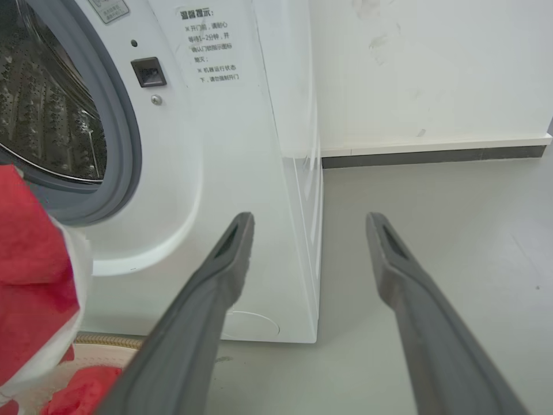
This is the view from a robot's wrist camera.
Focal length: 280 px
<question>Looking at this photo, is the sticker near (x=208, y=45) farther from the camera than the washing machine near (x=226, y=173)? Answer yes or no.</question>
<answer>No.</answer>
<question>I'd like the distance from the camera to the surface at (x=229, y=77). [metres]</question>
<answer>0.216m.</answer>
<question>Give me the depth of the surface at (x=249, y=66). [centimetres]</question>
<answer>20.8cm.</answer>
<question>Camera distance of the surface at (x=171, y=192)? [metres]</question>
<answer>0.329m.</answer>
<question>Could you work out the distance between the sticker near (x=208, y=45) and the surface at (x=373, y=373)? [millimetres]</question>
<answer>515mm.</answer>
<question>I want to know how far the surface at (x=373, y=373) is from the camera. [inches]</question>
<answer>18.1in.</answer>
